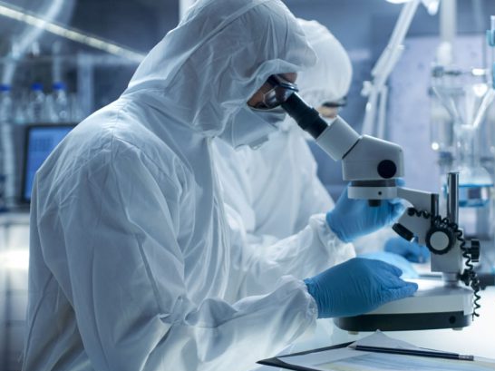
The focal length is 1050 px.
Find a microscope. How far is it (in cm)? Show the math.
Position in the image: (412, 226)
Edges: (272, 79), (462, 326)
Size in the image = sqrt((462 - 272)**2 + (326 - 79)**2) = 312 px
True size ~ 46.3 cm
Distance = focal length * true size / size in the image = 1050 * 46.3 / 312 = 155.8 cm
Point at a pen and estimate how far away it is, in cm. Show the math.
Position in the image: (416, 353)
Edges: (354, 347), (473, 357)
Size in the image = sqrt((473 - 354)**2 + (357 - 347)**2) = 119 px
True size ~ 16.0 cm
Distance = focal length * true size / size in the image = 1050 * 16.0 / 119 = 141.2 cm
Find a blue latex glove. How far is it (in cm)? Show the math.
Position in the image: (357, 288)
Edges: (310, 294), (417, 285)
Size in the image = sqrt((417 - 310)**2 + (294 - 285)**2) = 107 px
True size ~ 15.3 cm
Distance = focal length * true size / size in the image = 1050 * 15.3 / 107 = 150.1 cm
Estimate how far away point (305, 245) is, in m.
1.897
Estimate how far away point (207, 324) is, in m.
1.379
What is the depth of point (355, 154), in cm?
153.1
